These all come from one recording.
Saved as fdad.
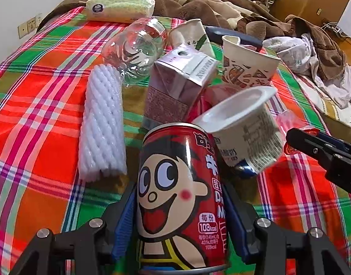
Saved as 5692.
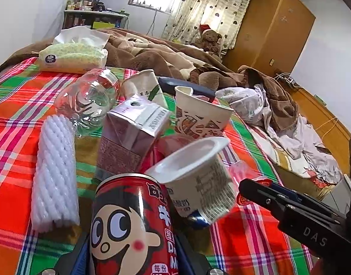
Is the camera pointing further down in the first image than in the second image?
Yes
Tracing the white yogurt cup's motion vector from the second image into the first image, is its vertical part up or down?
Up
